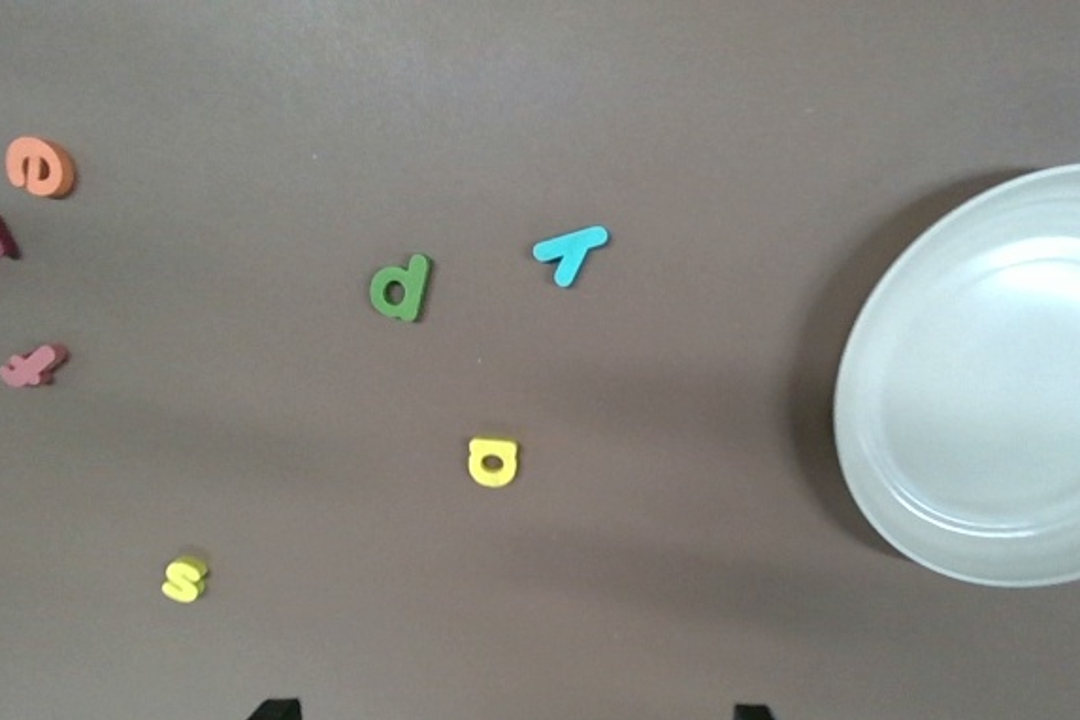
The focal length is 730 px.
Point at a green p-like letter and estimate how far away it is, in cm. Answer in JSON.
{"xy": [409, 278], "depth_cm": 34.6}
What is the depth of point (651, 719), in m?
0.428
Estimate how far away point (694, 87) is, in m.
0.321
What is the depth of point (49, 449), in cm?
39.1
